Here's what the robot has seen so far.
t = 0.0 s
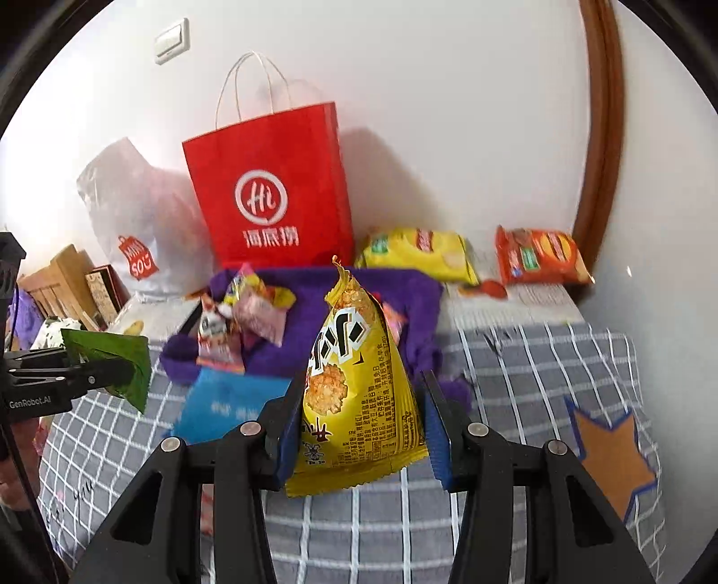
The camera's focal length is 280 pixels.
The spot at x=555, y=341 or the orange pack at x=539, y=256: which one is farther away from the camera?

The orange pack at x=539, y=256, I'd say.

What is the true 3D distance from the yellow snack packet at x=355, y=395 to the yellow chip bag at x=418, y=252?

14.4 inches or so.

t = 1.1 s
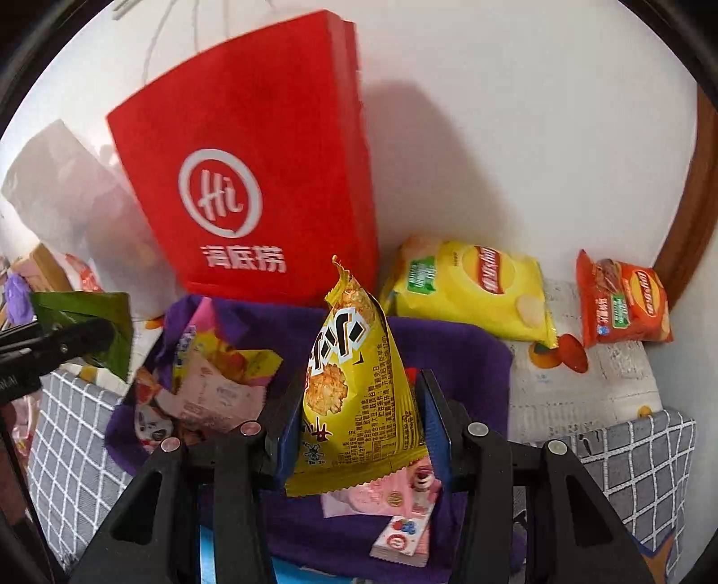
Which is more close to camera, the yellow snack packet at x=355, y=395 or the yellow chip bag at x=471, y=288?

The yellow snack packet, I think.

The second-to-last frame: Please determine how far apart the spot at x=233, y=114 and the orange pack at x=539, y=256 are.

They're about 23.3 inches apart.

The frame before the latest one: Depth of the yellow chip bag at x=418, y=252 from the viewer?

The depth is 16.6 inches.

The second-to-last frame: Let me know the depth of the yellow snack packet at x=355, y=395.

Looks like 3.2 inches.

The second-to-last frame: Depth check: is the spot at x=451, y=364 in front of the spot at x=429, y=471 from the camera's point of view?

no

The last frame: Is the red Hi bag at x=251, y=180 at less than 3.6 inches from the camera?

no

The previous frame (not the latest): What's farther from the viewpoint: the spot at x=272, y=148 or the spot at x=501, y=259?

The spot at x=501, y=259, by depth.

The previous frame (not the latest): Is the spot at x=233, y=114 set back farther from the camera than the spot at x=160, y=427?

yes

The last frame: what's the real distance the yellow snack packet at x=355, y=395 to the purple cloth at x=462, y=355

Estimated: 6.6 inches.

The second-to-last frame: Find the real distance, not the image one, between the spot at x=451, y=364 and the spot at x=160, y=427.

About 14.3 inches.

